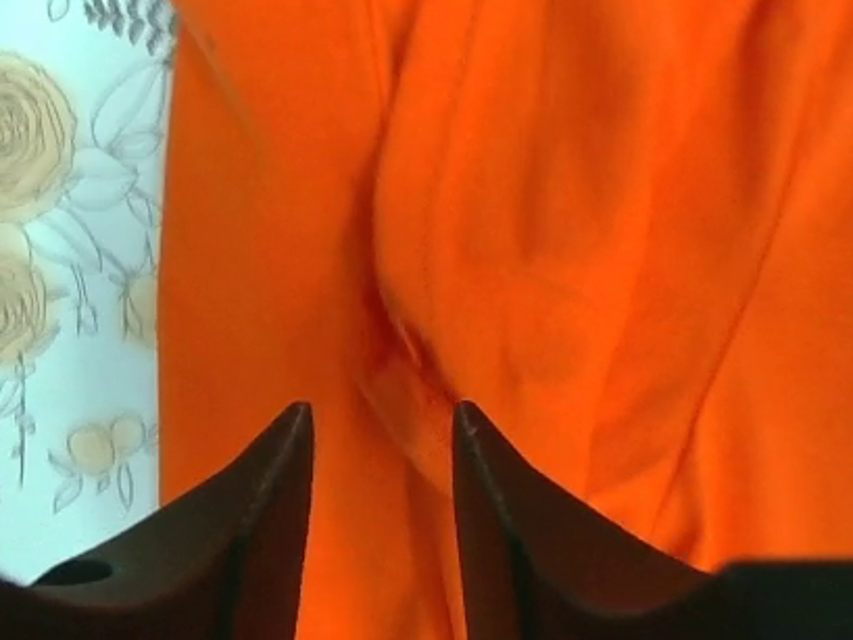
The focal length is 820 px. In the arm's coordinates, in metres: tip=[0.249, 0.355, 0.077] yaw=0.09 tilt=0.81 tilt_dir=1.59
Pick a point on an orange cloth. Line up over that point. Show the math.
Orange cloth: pixel (612, 124)
Spot straight below the gripper: (372, 388)
Error right in the image ~ 0.053 m
Error up in the image ~ 0.060 m
Image right, in the arm's axes = (cos(yaw), sin(yaw)) = (cos(0.09), sin(0.09)) = (0.996, 0.090)
Image up, in the arm's axes = (-sin(yaw), cos(yaw)) = (-0.090, 0.996)
Move = error right * image right + error up * image up = 0.053 * (0.996, 0.090) + 0.060 * (-0.090, 0.996) = (0.047, 0.065) m
New position = tip + move = (0.249, 0.355) + (0.047, 0.065) = (0.296, 0.420) m
Length of the move = sqrt(0.047**2 + 0.065**2) = 0.080 m
Lined up already (within 0.02 m)? 0.080 >= 0.02, so no
